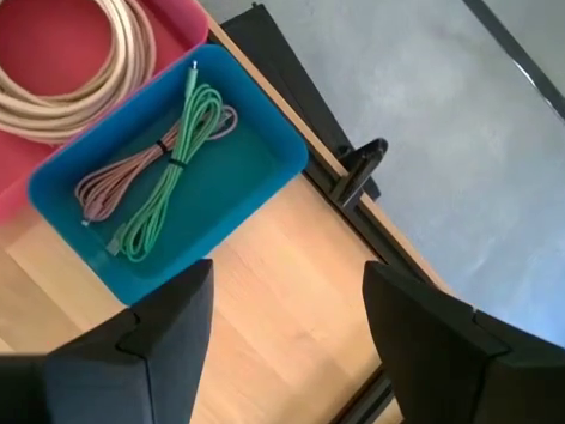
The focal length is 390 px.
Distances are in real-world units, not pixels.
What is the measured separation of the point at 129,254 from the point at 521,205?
4.996 ft

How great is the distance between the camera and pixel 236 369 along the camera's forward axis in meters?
0.351

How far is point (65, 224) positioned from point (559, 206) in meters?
1.722

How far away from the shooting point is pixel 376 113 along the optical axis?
4.410 feet

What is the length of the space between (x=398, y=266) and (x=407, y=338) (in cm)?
31.6

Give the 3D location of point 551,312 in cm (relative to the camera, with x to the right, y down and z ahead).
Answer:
(97.2, 36.3, 146.6)

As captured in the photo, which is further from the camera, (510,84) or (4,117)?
(510,84)

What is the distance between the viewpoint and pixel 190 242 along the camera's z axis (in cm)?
35.1

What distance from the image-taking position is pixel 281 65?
2.502ft

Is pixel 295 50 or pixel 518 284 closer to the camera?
pixel 295 50

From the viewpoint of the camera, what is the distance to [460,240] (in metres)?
1.394

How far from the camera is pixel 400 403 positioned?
0.289ft

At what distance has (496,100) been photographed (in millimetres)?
1477

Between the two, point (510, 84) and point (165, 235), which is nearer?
point (165, 235)

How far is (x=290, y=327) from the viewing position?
14.47 inches

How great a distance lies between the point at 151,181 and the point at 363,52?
1202 millimetres

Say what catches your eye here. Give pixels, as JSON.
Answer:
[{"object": "green cable", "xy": [168, 176]}, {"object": "blue bin", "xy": [269, 176]}, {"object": "pinkish cable", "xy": [108, 182]}]

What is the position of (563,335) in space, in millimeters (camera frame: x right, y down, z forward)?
(1016, 450, 1469)
